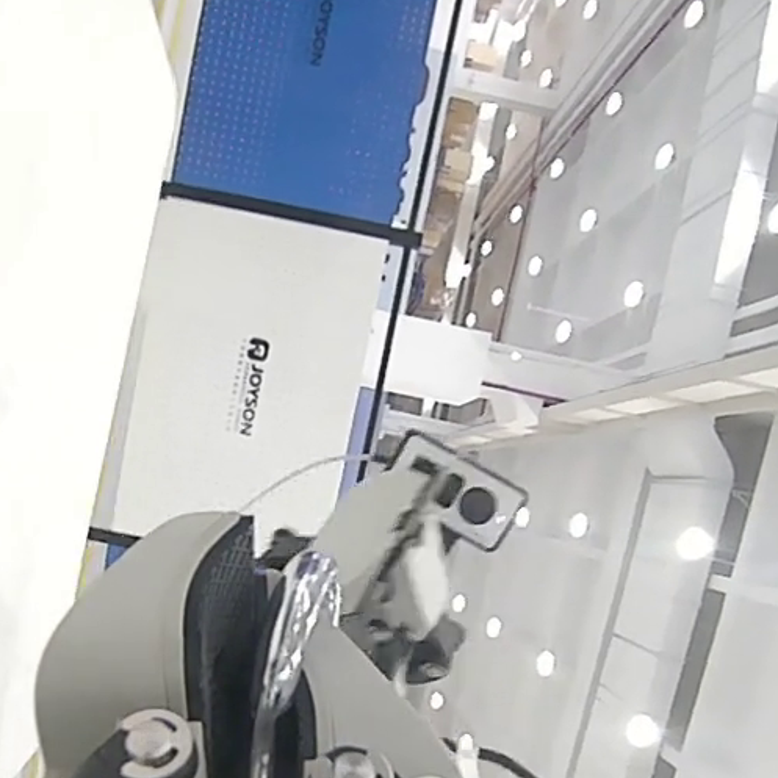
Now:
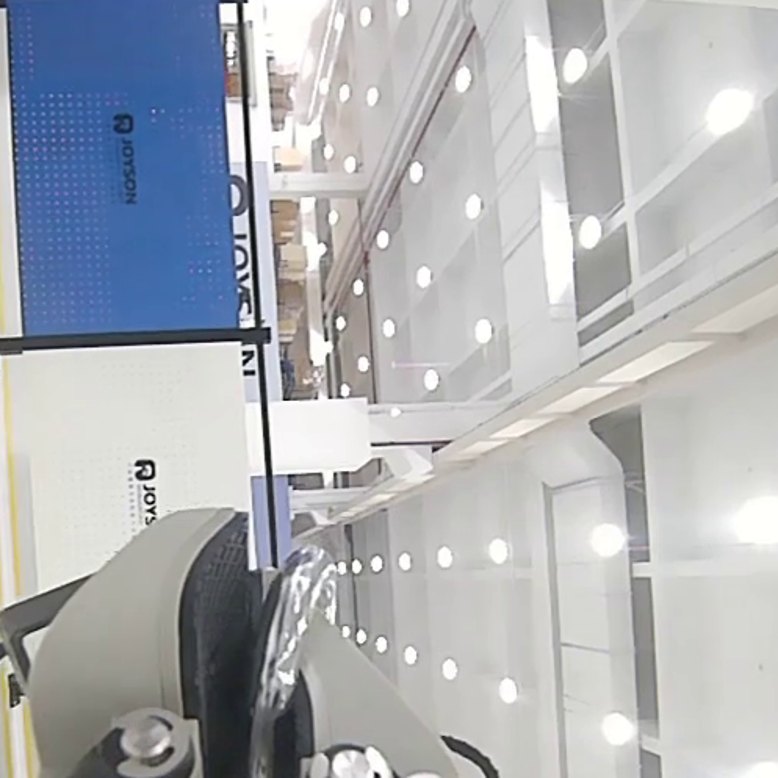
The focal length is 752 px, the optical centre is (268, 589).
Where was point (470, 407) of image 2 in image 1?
[595, 370]
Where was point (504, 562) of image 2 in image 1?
[581, 538]
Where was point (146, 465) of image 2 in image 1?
[260, 345]
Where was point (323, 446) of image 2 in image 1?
[433, 373]
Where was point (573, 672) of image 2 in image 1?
[616, 664]
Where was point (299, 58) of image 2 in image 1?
out of view
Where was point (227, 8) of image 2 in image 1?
out of view
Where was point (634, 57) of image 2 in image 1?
out of view
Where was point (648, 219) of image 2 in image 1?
out of view
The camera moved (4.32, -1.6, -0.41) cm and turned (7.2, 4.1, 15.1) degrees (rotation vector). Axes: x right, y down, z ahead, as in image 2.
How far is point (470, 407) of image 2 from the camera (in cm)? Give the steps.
In image 1: (595, 370)
Lens distortion: small
Without the rotation = (595, 370) rotated by (-7.2, -4.1, -15.1) degrees = (472, 407)
Shift in x = 472 − 470 = 2 px, too small to triangulate
Depth by eye ≈ 696.4 cm
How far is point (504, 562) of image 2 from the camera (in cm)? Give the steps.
In image 1: (581, 538)
Lens distortion: small
Without the rotation = (581, 538) rotated by (-7.2, -4.1, -15.1) degrees = (507, 561)
Shift in x = 507 − 504 = 3 px, too small to triangulate
Depth by eye ≈ 730.6 cm
